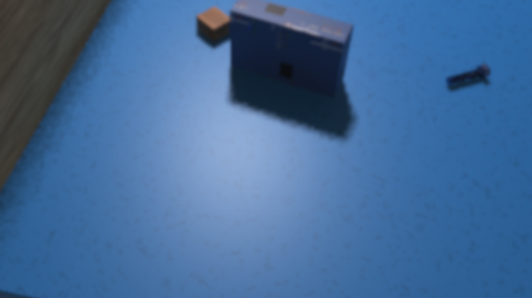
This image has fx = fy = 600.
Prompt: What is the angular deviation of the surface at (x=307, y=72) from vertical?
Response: 0 deg

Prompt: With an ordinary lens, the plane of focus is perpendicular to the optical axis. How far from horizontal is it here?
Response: 39 deg

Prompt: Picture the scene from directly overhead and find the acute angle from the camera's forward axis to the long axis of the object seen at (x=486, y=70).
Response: 65 deg

